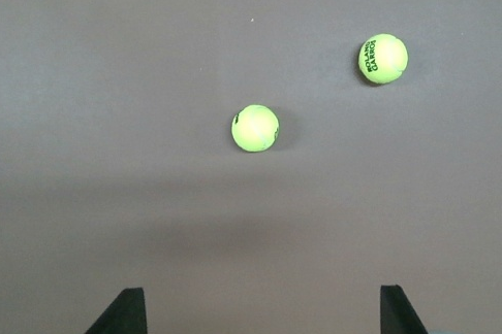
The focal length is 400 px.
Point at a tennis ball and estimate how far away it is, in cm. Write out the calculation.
Position in the image: (256, 128)
Edges: (231, 127), (278, 127)
Size in pixels = 278 − 231 = 47 px
Physical size ≈ 6.6 cm
Distance = focal length × physical size / size in pixels = 400 × 6.6 / 47 = 56.2 cm
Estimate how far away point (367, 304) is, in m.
0.64
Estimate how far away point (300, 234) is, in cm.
62.9
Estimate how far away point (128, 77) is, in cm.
61.3
